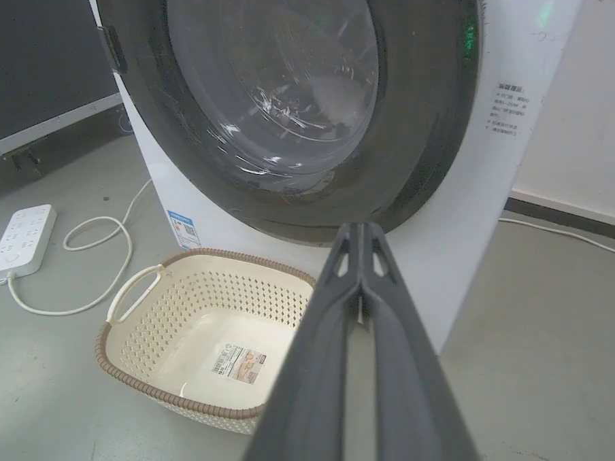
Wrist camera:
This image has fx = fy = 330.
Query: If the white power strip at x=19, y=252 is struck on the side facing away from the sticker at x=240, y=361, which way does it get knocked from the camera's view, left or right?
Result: Right
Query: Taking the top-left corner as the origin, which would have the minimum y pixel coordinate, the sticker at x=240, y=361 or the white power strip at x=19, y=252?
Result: The white power strip
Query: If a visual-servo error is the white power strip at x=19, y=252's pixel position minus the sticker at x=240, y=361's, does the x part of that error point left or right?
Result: Left
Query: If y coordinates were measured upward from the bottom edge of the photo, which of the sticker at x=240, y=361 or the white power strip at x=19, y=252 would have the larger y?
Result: The white power strip
